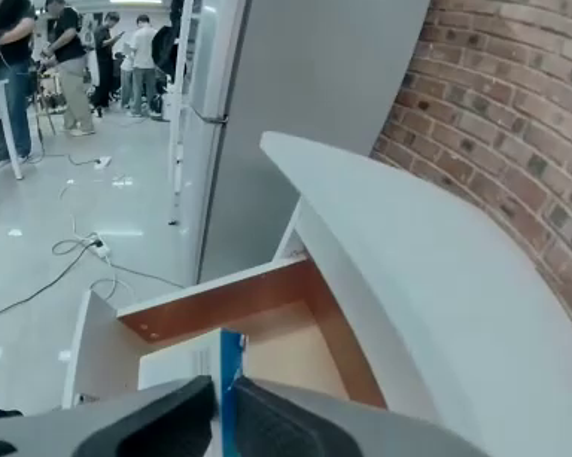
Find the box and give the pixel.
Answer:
(231, 444)

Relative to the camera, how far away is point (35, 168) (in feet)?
3.951

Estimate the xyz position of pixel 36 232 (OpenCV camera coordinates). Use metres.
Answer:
(-1.347, -0.041, 0.762)

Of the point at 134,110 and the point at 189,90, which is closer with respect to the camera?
the point at 189,90

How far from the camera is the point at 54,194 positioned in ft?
3.438

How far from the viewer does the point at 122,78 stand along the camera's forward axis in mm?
3003

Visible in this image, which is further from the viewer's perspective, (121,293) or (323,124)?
(121,293)

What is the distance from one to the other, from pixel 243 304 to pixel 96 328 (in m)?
0.204

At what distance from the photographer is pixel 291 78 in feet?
1.724

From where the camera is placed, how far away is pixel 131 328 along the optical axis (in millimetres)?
255

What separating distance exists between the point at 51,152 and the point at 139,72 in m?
2.317

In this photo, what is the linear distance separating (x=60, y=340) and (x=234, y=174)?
854mm

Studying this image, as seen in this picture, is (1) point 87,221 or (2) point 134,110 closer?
(1) point 87,221

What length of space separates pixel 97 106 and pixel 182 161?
386.2cm

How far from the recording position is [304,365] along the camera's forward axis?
0.925 ft

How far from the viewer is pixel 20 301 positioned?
473 mm

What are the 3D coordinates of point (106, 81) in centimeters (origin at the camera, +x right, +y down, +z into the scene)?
(-302.4, -292.7, 299.6)

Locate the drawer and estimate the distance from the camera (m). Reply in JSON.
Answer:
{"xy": [219, 299], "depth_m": 0.285}

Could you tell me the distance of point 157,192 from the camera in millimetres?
1425
